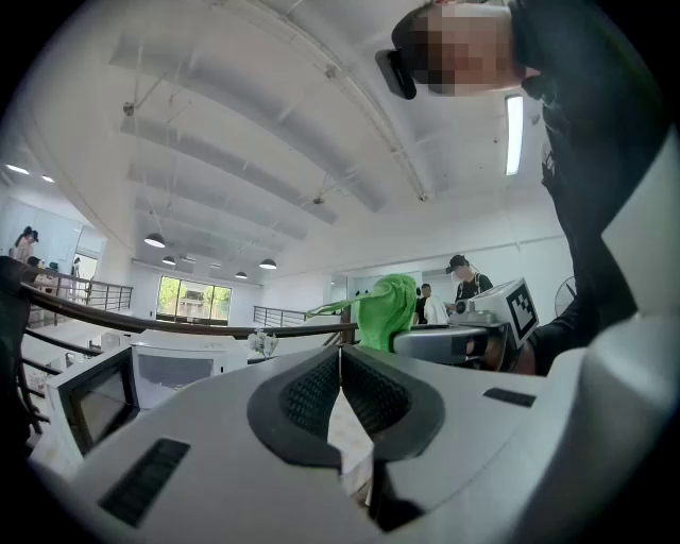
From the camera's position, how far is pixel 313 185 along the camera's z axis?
3.366 meters

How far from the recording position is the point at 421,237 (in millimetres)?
3137

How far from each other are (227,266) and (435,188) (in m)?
7.619

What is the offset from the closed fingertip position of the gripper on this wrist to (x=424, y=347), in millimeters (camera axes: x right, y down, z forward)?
(78, 26, 29)

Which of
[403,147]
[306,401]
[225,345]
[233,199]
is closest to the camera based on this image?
[306,401]

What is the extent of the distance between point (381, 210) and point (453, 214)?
65.63 inches

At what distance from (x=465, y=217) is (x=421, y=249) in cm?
112.3

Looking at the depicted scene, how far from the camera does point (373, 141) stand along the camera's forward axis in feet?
7.090

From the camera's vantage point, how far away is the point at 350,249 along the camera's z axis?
13.897ft

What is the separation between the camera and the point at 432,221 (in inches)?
118.94

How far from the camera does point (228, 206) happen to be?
11.974 feet

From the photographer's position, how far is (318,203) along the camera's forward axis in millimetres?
2668

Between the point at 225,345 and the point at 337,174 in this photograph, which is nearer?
the point at 225,345

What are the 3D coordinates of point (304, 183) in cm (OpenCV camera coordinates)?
(-75.9, -190.6, 330.5)

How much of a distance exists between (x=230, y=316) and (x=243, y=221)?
14.206 feet

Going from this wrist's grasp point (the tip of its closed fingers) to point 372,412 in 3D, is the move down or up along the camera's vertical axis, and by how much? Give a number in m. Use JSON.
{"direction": "down", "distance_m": 0.027}

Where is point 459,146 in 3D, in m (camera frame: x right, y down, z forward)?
(1.909, -1.926, 1.788)

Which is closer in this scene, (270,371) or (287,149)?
(270,371)

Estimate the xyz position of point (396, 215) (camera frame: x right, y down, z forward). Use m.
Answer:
(1.386, -1.257, 3.564)

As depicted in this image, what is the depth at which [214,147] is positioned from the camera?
7.039 ft

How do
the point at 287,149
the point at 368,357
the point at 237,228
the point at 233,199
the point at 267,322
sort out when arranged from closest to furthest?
the point at 368,357
the point at 287,149
the point at 233,199
the point at 237,228
the point at 267,322

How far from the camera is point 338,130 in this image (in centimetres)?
202.5

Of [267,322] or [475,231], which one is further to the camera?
[267,322]

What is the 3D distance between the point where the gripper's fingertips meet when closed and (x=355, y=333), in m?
1.880

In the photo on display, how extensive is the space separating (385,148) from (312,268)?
3747 millimetres

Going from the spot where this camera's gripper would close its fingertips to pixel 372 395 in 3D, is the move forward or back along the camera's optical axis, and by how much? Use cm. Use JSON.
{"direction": "back", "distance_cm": 3.8}

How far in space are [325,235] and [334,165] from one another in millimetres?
2351
